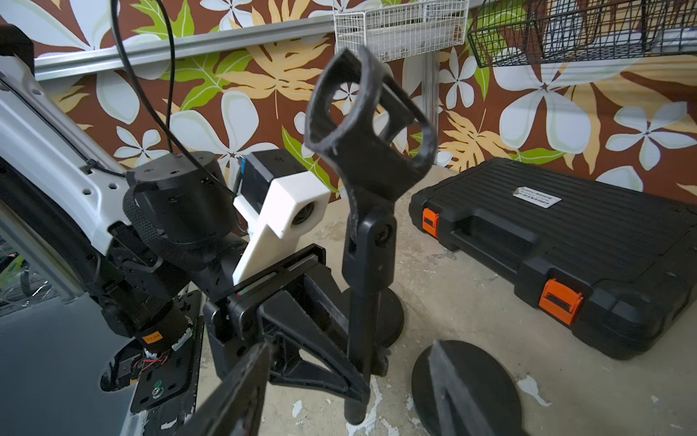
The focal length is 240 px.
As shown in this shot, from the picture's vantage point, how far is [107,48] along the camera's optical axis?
0.45 meters

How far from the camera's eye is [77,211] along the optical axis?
237mm

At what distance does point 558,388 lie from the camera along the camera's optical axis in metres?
0.27

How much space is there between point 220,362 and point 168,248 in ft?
0.33

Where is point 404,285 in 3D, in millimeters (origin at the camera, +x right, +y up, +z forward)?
(101, -109, 427)

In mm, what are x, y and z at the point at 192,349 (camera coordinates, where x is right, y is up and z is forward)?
(-247, -196, 390)

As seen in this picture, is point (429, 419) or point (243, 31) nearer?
point (429, 419)

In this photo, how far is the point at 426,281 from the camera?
0.43 metres

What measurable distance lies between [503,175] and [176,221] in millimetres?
568

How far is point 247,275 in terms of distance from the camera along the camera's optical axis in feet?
0.56

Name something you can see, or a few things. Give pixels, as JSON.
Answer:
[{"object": "cup-shaped clip", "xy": [369, 166]}]

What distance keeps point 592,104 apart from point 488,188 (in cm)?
21.1

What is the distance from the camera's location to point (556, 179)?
18.36 inches

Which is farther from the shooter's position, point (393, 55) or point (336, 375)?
point (393, 55)

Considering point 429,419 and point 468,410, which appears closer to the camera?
point 468,410

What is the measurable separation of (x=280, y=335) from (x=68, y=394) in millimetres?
474

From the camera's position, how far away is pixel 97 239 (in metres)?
0.23

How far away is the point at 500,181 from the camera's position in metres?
0.50
